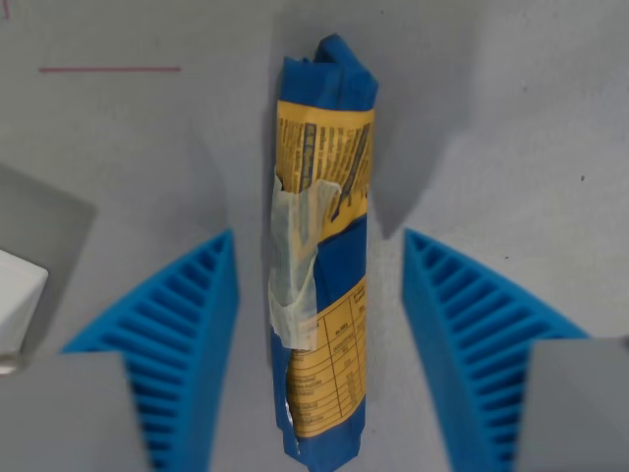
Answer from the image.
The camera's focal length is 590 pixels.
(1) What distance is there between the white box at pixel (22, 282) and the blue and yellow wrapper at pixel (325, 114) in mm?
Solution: My estimate is 126 millimeters.
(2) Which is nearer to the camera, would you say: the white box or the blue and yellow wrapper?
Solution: It looks like the blue and yellow wrapper is nearer.
